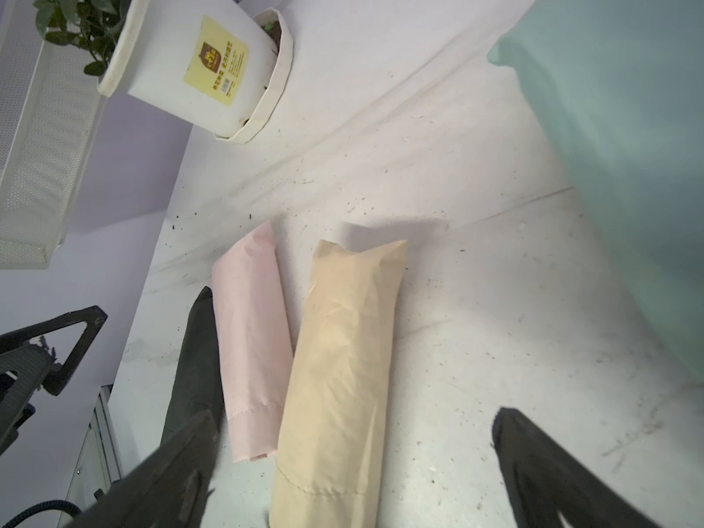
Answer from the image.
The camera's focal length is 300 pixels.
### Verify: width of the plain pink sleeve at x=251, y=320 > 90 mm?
no

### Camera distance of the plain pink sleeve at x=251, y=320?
Roughly 0.247 m from the viewpoint.

